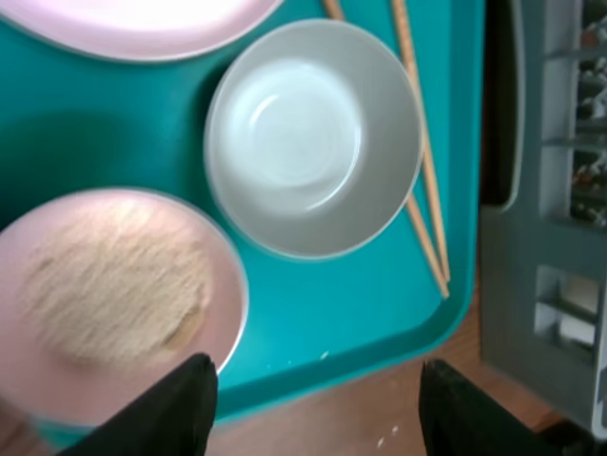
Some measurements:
In the frame, is the round pale plate at (x=67, y=393) left or right of the gripper jaws?
1: right 2: left
2: left

As the camera sees it, how much left or right, up or down, and forward or back does the teal tray at (x=56, y=122) need to travel to get to the round pale plate at (x=67, y=393)?
1: 1 cm to the right, 14 cm down, 0 cm forward 2: 1 cm to the right, 14 cm up, 0 cm forward
1: 1 cm to the right, 14 cm down, 0 cm forward

